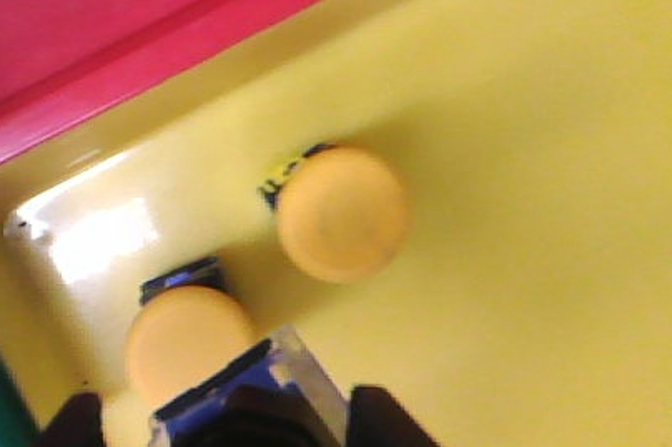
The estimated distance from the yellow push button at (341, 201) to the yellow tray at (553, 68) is 12.2 centimeters.
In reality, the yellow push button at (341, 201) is 3.8 centimeters wide.
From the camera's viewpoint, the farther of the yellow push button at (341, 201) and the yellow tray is the yellow tray.
